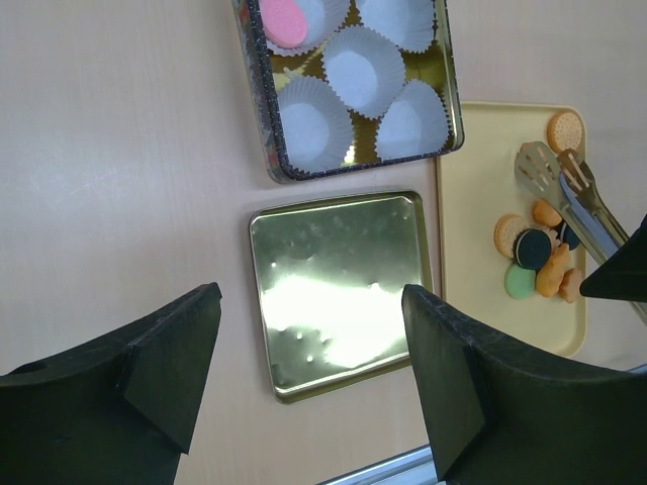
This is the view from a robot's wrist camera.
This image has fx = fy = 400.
### does moving the orange cookie seen at column 564, row 133 to the pink cookie seen at column 284, row 19 mean bringing it closer to the camera or farther from the camera?
[A] farther
[B] closer
B

### Which way in the image, up or down, should the robot move the pink cookie seen at column 284, row 19 to put it at the orange cookie seen at column 564, row 133?
[A] up
[B] down
B

### Are the fingers to the right of the orange cookie seen at column 564, row 133?
[A] Yes
[B] No
B

### Is the pink cookie seen at column 284, row 19 over to the left of my hand?
[A] Yes
[B] No
A

